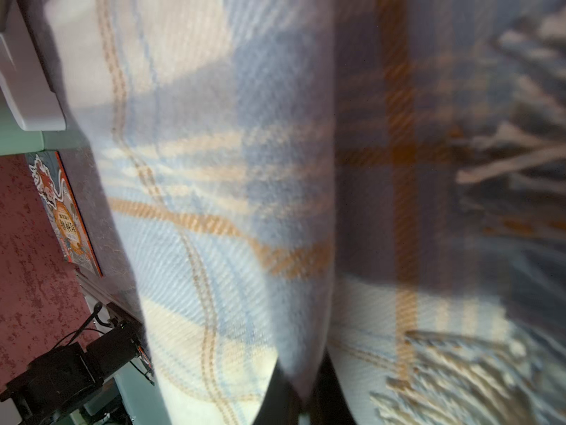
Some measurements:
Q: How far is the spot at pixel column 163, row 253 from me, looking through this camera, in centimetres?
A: Depth: 10.7cm.
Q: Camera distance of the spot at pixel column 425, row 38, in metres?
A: 0.080m from the camera.
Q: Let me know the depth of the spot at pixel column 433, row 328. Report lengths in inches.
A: Around 4.4in.
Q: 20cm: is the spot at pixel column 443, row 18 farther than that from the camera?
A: no
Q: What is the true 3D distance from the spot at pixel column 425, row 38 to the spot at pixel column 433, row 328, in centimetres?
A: I'd say 11.8cm.
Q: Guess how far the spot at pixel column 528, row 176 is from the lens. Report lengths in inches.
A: It's roughly 2.9in from the lens.
